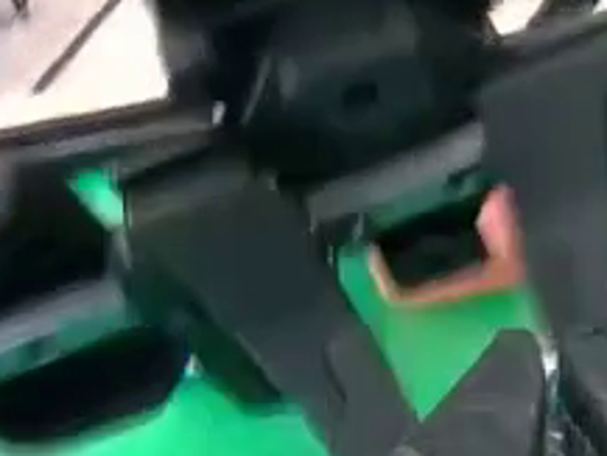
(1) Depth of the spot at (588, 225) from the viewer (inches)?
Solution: 5.2 in
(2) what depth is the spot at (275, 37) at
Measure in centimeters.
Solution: 15.5 cm
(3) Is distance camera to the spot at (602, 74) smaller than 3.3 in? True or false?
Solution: False
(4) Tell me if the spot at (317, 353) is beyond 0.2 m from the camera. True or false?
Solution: False
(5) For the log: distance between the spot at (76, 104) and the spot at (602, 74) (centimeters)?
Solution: 64.1 cm
